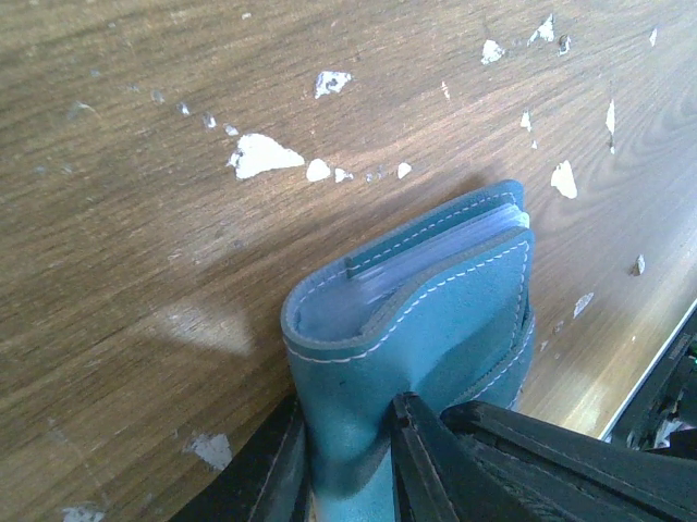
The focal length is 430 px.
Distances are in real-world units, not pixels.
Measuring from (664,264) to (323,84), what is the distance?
274mm

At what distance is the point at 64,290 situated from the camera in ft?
0.198

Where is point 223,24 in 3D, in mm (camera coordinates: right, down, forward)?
(-18, -36, 63)

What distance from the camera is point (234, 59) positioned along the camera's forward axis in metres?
0.066

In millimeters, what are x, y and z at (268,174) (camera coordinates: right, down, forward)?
(-14, -16, 75)

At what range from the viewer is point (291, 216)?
8.1 centimetres

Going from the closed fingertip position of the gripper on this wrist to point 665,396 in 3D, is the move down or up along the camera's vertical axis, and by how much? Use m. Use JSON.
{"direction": "down", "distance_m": 0.066}

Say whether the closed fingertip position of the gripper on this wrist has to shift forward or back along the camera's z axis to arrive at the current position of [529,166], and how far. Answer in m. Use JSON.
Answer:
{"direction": "forward", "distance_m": 0.034}

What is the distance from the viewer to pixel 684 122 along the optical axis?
0.208 m

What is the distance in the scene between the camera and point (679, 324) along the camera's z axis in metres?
0.338

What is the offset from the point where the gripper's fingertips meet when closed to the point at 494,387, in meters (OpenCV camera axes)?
(0.038, -0.002, 0.017)

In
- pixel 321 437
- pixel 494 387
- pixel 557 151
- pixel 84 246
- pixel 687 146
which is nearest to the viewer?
pixel 84 246

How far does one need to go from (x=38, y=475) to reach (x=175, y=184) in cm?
5.0

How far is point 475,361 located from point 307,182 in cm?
6.1

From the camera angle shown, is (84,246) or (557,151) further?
(557,151)

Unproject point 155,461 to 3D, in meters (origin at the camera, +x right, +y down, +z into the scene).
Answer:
(-0.035, 0.036, 0.077)

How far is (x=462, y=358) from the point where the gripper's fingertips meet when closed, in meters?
0.030

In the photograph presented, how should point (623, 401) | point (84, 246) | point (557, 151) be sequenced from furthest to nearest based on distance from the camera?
point (623, 401), point (557, 151), point (84, 246)

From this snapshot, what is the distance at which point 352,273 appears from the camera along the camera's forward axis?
8.8cm

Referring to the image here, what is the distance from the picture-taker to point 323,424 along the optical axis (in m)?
0.081

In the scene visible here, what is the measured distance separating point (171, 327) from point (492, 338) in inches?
3.00

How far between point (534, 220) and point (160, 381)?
12.0cm

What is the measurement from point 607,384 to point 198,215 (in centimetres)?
27.3

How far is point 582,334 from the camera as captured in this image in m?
0.201

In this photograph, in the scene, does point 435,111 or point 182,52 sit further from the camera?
point 435,111

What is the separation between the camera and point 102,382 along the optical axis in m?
0.067

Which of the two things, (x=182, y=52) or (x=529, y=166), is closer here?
(x=182, y=52)
